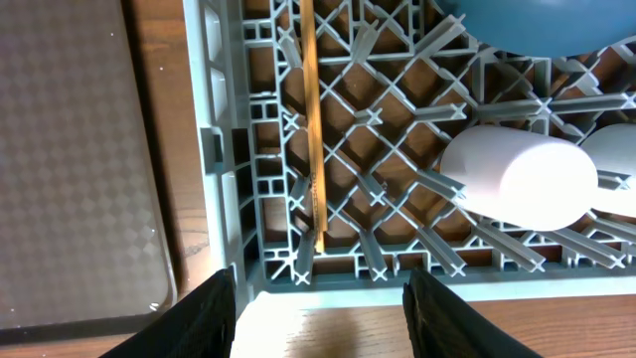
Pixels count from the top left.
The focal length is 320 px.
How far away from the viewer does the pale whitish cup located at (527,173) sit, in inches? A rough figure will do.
It's about 8 in away.
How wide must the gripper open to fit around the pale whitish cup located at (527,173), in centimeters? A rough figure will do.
Roughly 6 cm.
